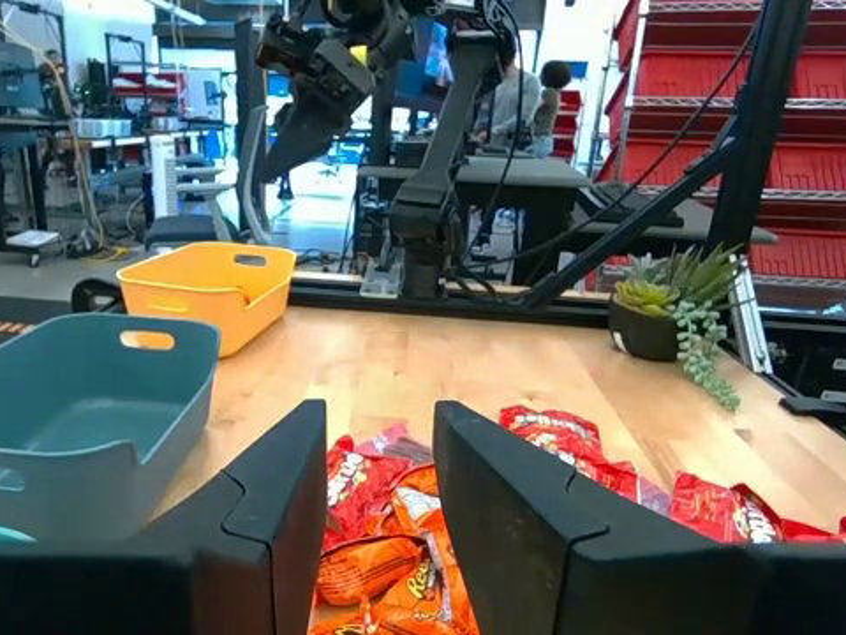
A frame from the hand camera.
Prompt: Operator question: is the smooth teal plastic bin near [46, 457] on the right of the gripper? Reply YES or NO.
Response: NO

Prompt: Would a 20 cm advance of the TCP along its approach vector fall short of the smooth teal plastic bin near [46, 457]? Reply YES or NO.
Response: NO

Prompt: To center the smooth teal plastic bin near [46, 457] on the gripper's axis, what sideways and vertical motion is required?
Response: 15.3 cm left; 10.0 cm down

